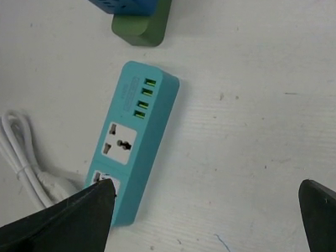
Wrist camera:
- Which is the more distant of the teal strip @ 134,139 and the spot at pixel 114,72?
(a) the spot at pixel 114,72
(b) the teal strip @ 134,139
- (a) the spot at pixel 114,72
- Which is the far one, the spot at pixel 98,62 or the spot at pixel 229,12?
(a) the spot at pixel 98,62
(b) the spot at pixel 229,12
- (a) the spot at pixel 98,62
- Estimate the distance between the camera and the spot at pixel 200,191.
(a) 186 millimeters
(b) 776 millimeters
(c) 299 millimeters
(d) 482 millimeters
- (c) 299 millimeters
